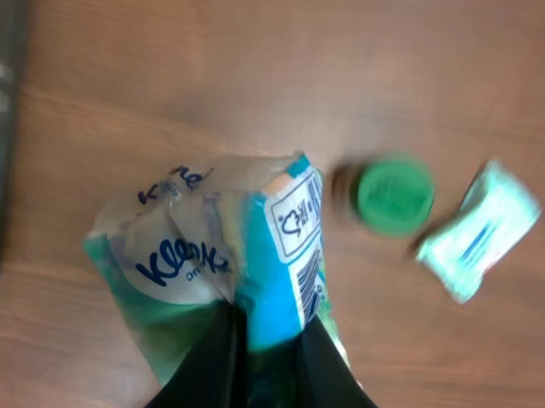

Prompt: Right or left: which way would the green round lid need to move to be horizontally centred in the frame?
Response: left

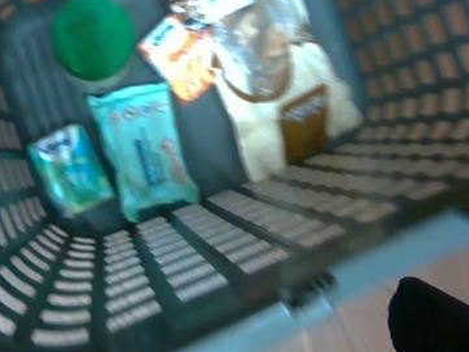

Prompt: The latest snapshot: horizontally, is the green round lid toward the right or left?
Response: left

